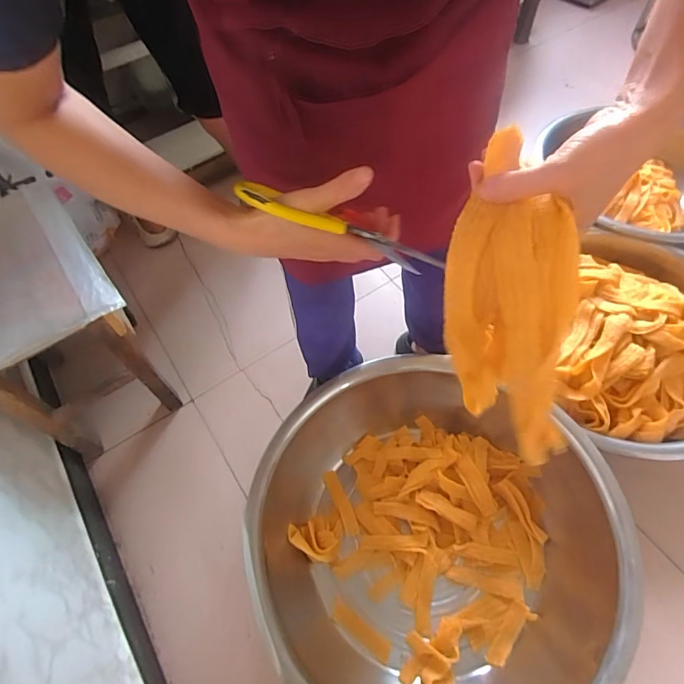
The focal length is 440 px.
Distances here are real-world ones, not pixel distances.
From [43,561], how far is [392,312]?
874mm

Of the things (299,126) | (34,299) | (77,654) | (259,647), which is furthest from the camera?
(259,647)

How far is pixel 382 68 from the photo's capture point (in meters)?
0.43

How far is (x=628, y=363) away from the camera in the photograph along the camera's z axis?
81.8 cm

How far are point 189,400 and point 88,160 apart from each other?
77.6 cm

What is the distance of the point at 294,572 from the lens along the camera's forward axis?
0.84 m

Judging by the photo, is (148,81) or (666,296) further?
(148,81)

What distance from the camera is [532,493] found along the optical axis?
0.88 metres

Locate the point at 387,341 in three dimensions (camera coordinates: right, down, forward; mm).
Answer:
(119, -1, 1152)

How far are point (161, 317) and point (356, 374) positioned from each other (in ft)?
2.06

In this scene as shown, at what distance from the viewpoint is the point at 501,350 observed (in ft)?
1.12

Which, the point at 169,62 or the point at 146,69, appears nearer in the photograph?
the point at 169,62

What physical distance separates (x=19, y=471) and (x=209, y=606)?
0.42m

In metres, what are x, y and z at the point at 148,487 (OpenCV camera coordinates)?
(-0.430, 0.324, 0.986)

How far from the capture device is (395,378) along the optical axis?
1.12 metres

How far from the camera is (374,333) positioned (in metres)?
1.15

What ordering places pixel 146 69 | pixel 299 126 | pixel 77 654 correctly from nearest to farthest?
pixel 299 126 → pixel 77 654 → pixel 146 69

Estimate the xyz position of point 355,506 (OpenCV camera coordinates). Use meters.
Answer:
(0.028, 0.339, 0.915)

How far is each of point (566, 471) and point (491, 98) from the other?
741mm

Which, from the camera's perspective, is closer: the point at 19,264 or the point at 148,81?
the point at 19,264

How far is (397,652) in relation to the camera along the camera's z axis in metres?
0.81

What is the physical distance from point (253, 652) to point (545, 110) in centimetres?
188.9

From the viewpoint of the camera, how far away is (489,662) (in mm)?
767
